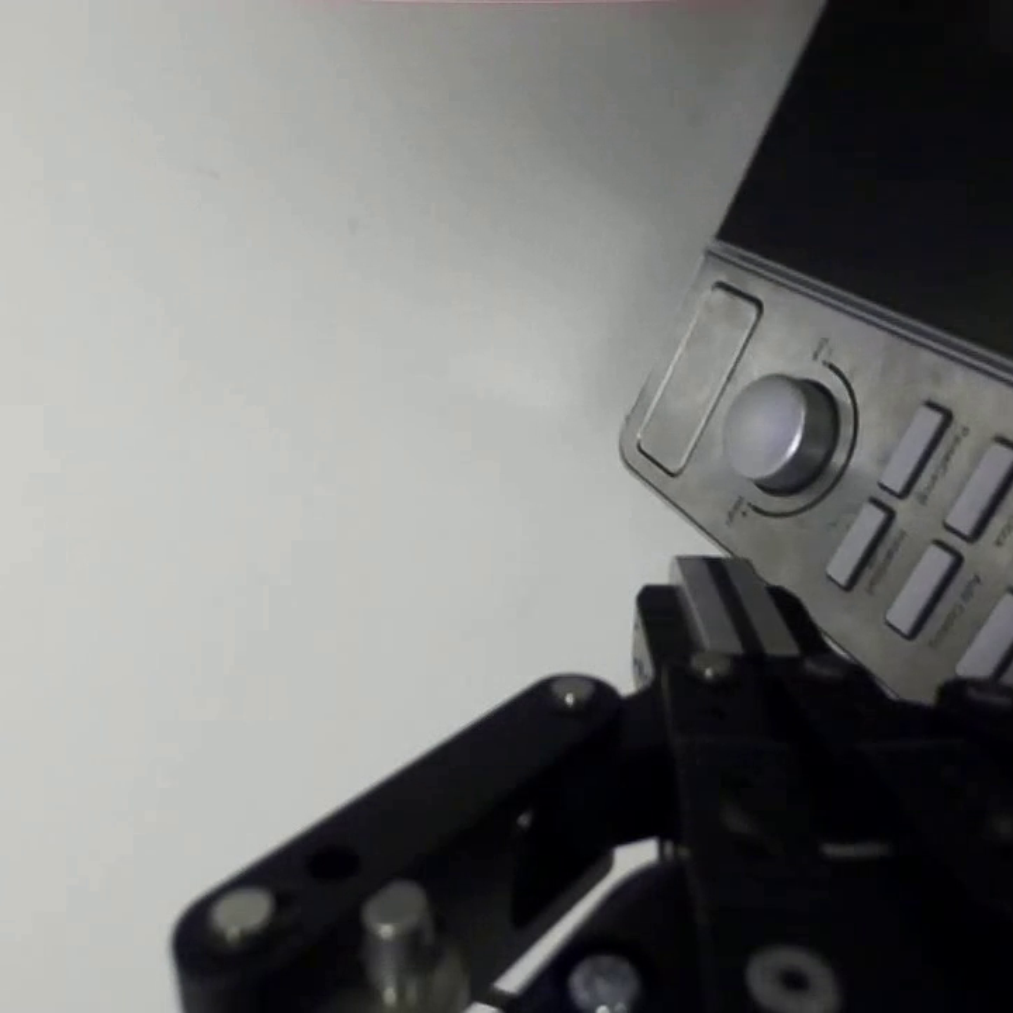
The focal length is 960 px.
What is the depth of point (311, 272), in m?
0.281
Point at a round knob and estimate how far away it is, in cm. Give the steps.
Location: (777, 435)
Edge pixels: (770, 493), (793, 378)
Span in pixels = √((793 - 770)² + (493 - 378)²) = 117 px
True span ≈ 3.2 cm
Depth = focal length × true span / span in pixels = 960 × 3.2 / 117 = 26.3 cm
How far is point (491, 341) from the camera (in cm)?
31.5
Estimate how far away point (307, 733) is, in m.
0.359
